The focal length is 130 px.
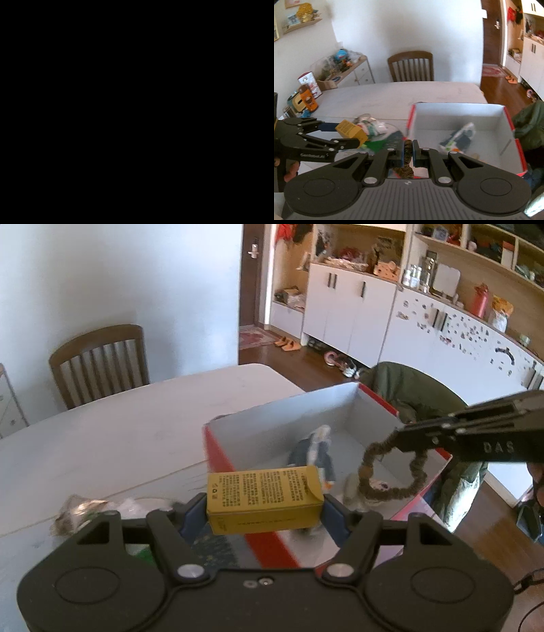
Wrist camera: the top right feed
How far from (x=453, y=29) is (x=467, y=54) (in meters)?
0.295

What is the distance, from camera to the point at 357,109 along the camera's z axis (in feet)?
1.916

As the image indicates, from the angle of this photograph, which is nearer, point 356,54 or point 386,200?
point 386,200

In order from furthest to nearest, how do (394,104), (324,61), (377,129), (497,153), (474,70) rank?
(474,70)
(324,61)
(394,104)
(377,129)
(497,153)

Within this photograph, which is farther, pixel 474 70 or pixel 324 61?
pixel 474 70

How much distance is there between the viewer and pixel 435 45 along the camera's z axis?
110.1 cm

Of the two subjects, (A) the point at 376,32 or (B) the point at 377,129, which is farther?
(A) the point at 376,32

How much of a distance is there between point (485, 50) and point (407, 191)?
10.242 ft

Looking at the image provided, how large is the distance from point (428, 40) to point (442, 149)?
1.105m

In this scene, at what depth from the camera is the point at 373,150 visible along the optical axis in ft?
1.283

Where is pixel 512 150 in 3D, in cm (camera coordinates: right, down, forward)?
(25.3, 8.9, 21.8)

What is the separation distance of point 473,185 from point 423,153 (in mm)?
51

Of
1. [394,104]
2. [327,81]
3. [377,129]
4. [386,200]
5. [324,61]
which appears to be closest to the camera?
[386,200]

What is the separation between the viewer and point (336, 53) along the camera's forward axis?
1.207 metres

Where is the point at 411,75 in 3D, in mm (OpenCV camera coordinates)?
(34, -391, 1284)

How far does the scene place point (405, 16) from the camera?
943 mm

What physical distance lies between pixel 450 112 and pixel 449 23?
3.403 feet

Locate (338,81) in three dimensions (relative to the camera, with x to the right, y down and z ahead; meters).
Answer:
(-0.580, -0.261, 0.917)

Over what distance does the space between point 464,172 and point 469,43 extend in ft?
4.343

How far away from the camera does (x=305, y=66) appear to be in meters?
0.835

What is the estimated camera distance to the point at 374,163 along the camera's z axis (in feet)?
0.233

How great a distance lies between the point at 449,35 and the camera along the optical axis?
1.002m

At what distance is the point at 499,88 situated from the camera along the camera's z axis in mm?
1736
